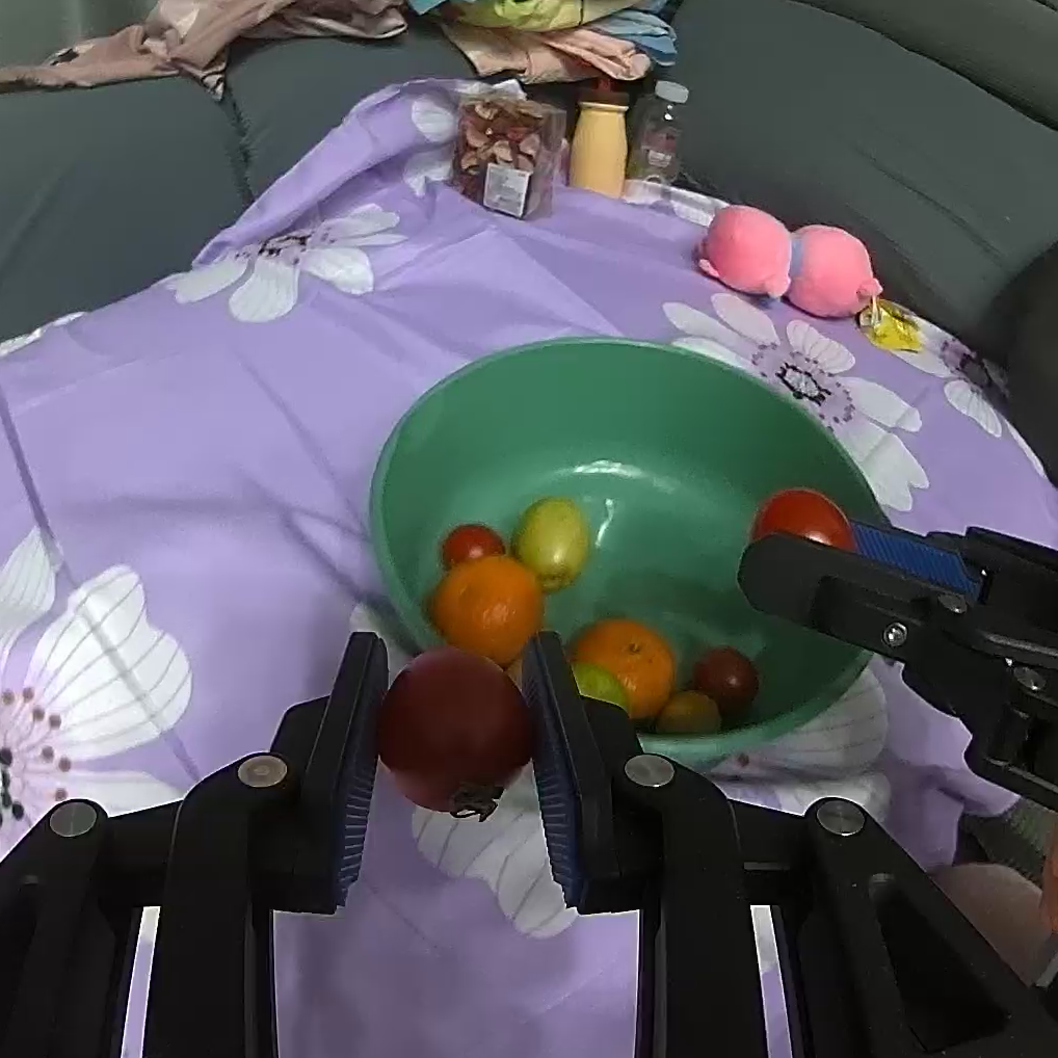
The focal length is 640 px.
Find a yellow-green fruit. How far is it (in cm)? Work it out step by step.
Position in the image: (551, 541)
Edge pixels: (528, 509), (582, 571)
Apparent size = sqrt((582 - 528)^2 + (571 - 509)^2) = 82 px
Actual size: about 3.6 cm
Depth = focal length * actual size / apparent size = 640 * 3.6 / 82 = 28.1 cm
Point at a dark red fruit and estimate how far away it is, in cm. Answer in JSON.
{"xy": [457, 726], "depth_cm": 9.8}
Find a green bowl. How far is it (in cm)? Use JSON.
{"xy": [627, 399], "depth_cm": 31.4}
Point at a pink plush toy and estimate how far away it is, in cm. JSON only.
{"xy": [788, 259], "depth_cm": 51.3}
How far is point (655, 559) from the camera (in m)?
0.301
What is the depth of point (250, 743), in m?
0.229
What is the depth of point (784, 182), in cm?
61.2
